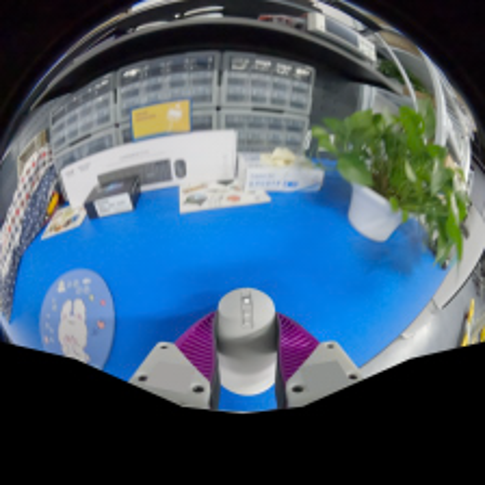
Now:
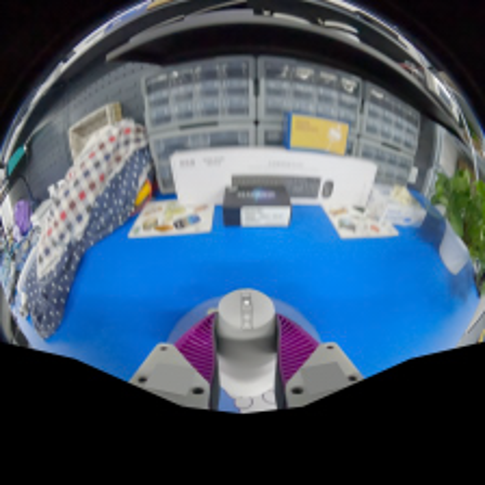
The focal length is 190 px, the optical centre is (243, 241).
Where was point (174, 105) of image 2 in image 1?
[66, 128]
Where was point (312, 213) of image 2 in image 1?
[167, 194]
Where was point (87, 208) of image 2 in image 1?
[20, 221]
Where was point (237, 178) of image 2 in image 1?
[100, 177]
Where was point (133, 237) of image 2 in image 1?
[43, 239]
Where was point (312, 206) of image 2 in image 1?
[169, 188]
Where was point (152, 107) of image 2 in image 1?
[54, 133]
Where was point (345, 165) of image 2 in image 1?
[194, 141]
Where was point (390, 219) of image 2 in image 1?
[261, 186]
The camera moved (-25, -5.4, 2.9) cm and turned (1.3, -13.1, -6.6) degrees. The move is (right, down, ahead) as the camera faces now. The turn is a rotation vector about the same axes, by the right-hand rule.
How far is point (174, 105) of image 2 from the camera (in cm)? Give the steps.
Match in image 1: (66, 128)
Lens distortion: too large to triangulate
Estimated depth ≈ 35.3 cm
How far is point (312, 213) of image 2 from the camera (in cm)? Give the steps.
Match in image 1: (167, 194)
Lens distortion: too large to triangulate
Estimated depth ≈ 44.4 cm
